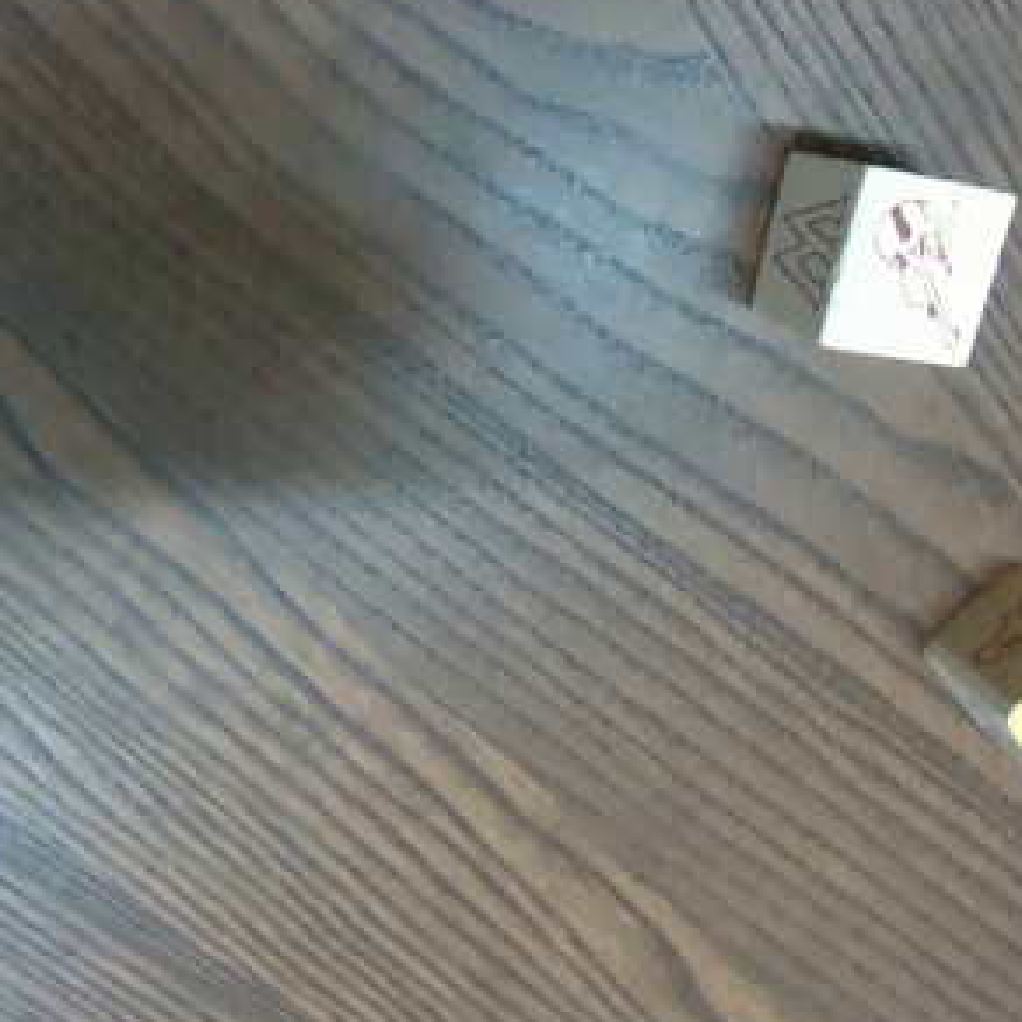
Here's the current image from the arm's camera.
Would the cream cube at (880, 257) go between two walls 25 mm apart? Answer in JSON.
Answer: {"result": false}
